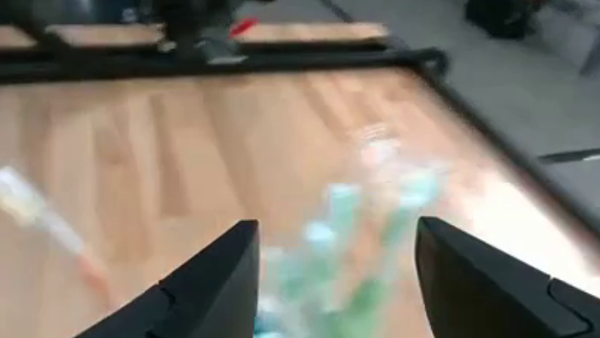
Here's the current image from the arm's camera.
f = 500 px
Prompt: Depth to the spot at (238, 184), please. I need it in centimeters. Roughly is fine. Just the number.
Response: 52

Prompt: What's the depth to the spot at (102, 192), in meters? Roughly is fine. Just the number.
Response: 0.49

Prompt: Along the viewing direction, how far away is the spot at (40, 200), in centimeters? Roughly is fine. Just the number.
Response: 47

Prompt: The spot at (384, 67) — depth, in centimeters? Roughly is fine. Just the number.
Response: 81

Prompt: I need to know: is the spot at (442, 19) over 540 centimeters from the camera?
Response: no

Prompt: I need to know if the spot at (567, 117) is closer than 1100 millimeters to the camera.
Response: no

